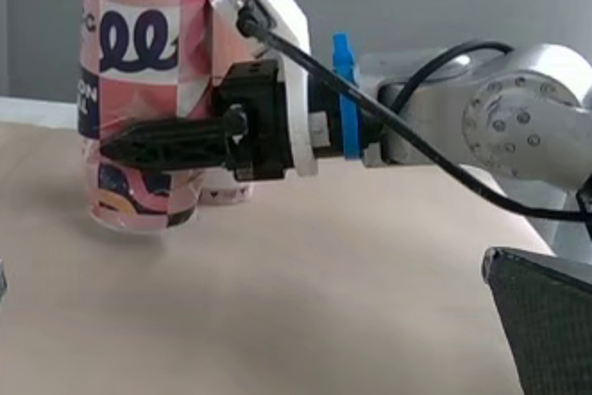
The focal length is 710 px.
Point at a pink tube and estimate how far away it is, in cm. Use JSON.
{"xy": [147, 83], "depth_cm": 38.1}
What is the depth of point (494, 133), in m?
0.332
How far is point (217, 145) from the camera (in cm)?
37.1
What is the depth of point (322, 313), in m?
0.362
